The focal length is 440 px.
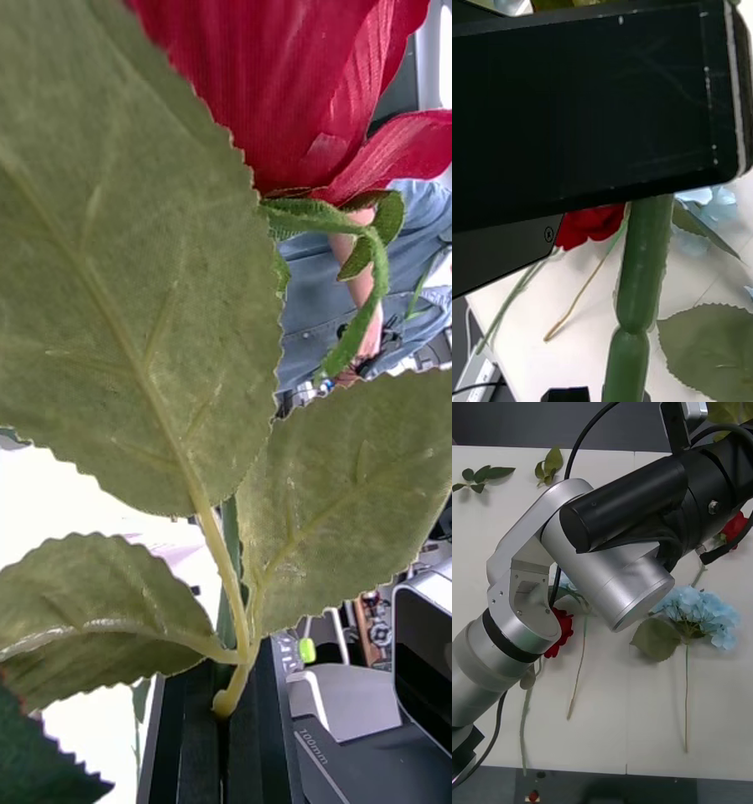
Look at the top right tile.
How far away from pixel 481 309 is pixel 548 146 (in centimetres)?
61.3

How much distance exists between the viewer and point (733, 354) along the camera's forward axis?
0.382 m

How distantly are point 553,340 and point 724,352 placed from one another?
0.221 meters

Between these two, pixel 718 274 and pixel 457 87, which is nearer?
pixel 457 87

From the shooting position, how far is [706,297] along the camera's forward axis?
0.428 metres

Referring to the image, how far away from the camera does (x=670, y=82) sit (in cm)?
4.9

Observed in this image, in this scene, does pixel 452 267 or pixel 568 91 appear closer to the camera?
pixel 568 91

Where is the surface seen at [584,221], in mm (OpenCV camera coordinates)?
(-21, 22, 485)

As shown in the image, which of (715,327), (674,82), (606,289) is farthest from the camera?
(606,289)

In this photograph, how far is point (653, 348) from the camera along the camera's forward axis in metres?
0.448

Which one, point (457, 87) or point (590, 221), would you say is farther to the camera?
point (590, 221)

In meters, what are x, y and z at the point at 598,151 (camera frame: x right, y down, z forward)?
(0.000, -0.006, 0.053)

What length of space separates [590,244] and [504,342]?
18.4cm

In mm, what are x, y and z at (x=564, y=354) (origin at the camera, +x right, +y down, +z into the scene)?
(-44, 176, 515)

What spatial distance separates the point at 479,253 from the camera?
0.307ft

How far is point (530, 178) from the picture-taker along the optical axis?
0.055m

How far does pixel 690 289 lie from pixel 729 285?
0.132 feet

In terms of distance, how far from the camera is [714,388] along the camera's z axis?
390 millimetres

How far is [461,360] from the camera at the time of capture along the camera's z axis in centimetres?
176.4

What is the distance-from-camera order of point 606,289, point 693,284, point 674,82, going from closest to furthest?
1. point 674,82
2. point 693,284
3. point 606,289

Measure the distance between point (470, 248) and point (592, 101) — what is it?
52mm

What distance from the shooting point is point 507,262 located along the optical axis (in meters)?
0.104
